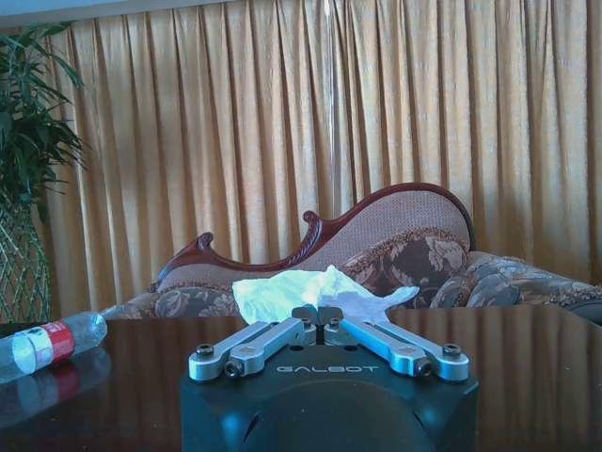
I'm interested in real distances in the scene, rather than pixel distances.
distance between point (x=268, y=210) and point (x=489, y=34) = 180 centimetres
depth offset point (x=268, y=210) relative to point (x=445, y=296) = 112 centimetres
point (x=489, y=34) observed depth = 231 centimetres
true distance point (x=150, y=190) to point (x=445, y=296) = 204 centimetres
